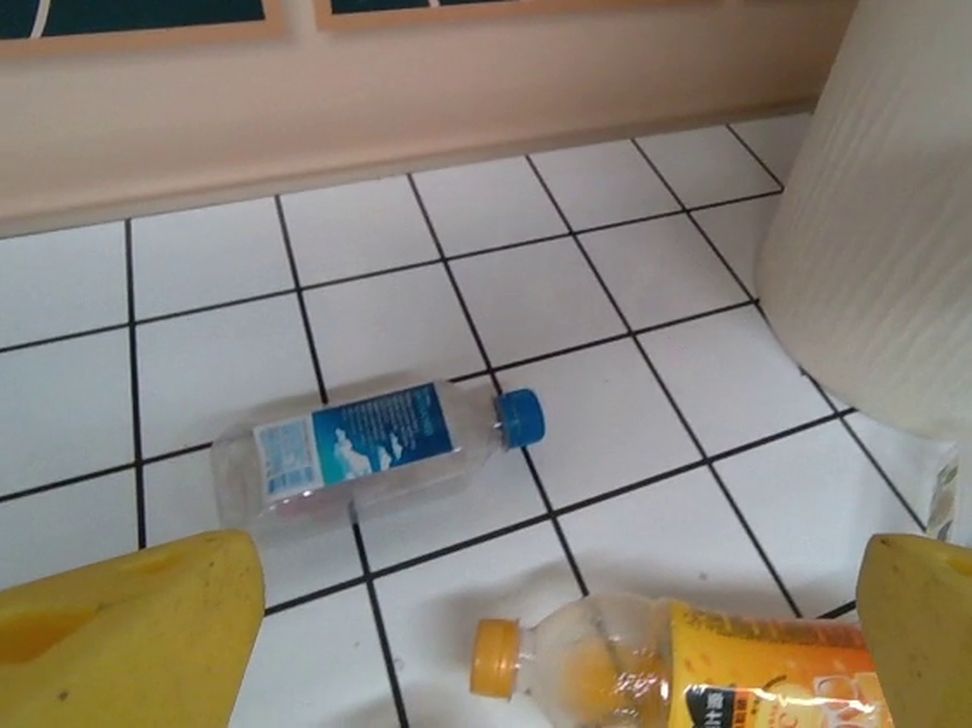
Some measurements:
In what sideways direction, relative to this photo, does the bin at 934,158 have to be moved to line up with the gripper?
left
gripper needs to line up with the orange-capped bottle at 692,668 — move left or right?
right
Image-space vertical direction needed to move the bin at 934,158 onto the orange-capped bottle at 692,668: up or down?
down
